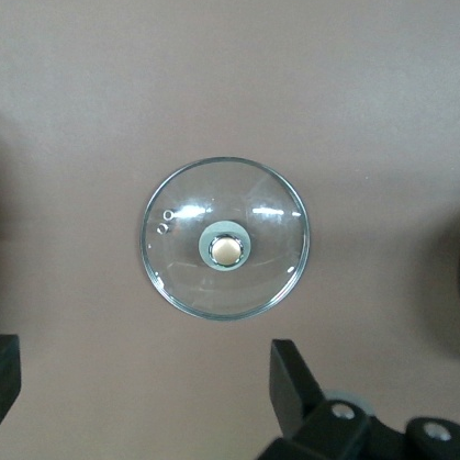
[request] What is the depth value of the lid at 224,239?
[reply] 55.9 cm
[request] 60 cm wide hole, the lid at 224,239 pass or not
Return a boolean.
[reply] True
